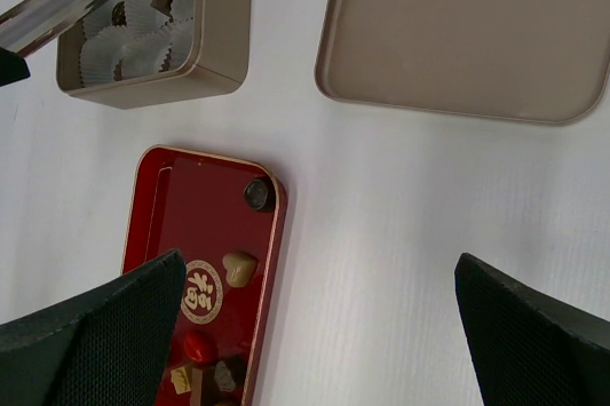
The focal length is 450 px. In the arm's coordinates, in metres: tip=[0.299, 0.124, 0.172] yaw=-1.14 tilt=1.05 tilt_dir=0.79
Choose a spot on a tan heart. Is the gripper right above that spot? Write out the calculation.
Tan heart: at (239, 268)
Going straight down, the gripper lands at: (450, 255)
Offset right in the image ≈ -0.162 m
Offset up in the image ≈ -0.013 m
Image right, in the arm's axes = (cos(yaw), sin(yaw)) = (cos(-1.14), sin(-1.14)) = (0.418, -0.909)
Image up, in the arm's axes = (-sin(yaw), cos(yaw)) = (0.909, 0.418)
Move = offset right * image right + offset up * image up = -0.162 * (0.418, -0.909) + (-0.013) * (0.909, 0.418) = (-0.080, 0.142) m
Target = tip + move = (0.299, 0.124) + (-0.080, 0.142) = (0.219, 0.266) m
Distance to move = sqrt((-0.080)^2 + 0.142^2) = 0.163 m
Lined up (within 0.02 m)? 0.163 >= 0.02, so no
